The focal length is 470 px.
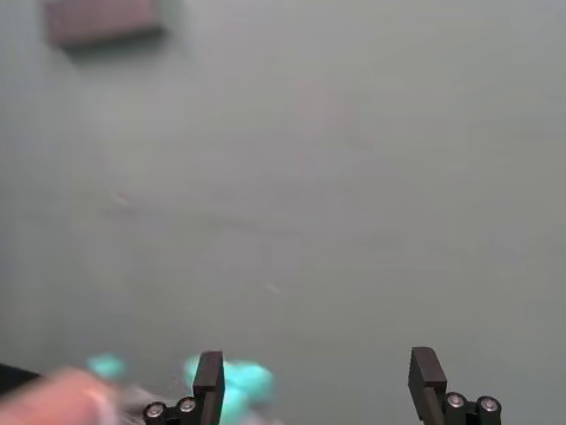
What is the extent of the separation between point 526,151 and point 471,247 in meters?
0.14

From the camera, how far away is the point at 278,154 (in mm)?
714

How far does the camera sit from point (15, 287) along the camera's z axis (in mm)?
1029

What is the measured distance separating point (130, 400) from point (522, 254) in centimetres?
50.1

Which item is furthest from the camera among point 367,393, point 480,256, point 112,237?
point 112,237

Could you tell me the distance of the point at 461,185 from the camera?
24.40 inches

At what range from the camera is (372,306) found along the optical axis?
27.55 inches

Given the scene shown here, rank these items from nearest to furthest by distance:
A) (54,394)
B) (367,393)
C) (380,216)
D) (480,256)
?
1. (54,394)
2. (480,256)
3. (380,216)
4. (367,393)

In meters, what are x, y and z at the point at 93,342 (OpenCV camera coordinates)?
(-0.389, 0.268, 0.960)

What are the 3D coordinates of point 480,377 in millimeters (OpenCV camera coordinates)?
(277, 231, 655)

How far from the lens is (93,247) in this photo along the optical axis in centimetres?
90.8

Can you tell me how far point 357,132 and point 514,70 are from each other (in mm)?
213

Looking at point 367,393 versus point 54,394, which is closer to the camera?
point 54,394

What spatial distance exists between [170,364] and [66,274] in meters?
0.29

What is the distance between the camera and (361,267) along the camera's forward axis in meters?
0.69

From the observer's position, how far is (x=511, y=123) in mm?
583

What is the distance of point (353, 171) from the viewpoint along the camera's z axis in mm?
673

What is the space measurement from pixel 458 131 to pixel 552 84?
0.12 meters

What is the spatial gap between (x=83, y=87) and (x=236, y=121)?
0.33 m

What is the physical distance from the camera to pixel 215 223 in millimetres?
784

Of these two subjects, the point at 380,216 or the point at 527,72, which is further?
the point at 380,216

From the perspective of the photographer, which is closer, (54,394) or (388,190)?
(54,394)

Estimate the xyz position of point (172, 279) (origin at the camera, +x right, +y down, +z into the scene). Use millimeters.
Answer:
(-199, 120, 843)
